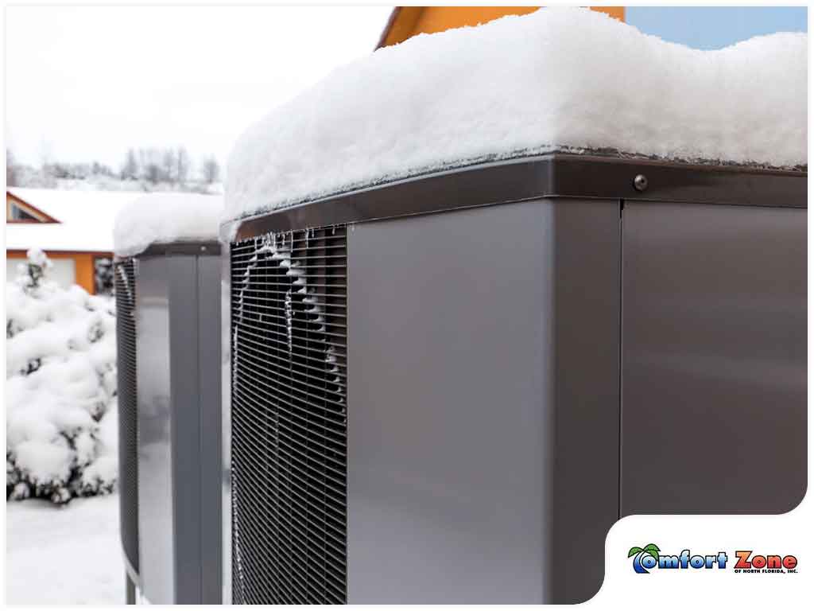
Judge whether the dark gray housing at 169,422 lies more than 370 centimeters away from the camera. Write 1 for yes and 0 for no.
0
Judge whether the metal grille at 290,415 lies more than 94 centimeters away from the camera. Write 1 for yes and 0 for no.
1
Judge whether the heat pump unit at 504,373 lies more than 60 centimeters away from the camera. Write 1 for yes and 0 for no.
1
